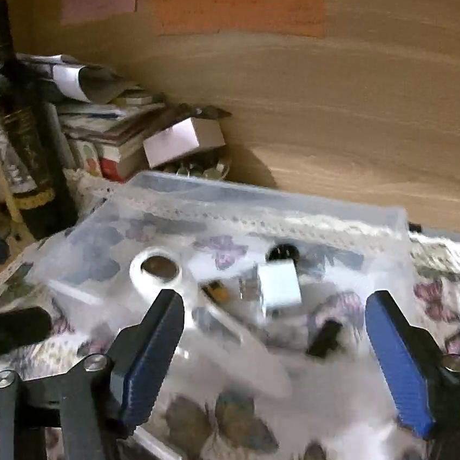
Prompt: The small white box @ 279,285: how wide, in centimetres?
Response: 3.0

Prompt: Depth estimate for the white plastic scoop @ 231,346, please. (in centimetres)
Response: 22.1

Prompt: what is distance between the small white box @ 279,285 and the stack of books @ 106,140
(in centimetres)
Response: 24.1

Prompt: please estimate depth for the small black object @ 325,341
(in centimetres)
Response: 24.4

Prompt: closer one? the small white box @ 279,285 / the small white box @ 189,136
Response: small white box @ 279,285

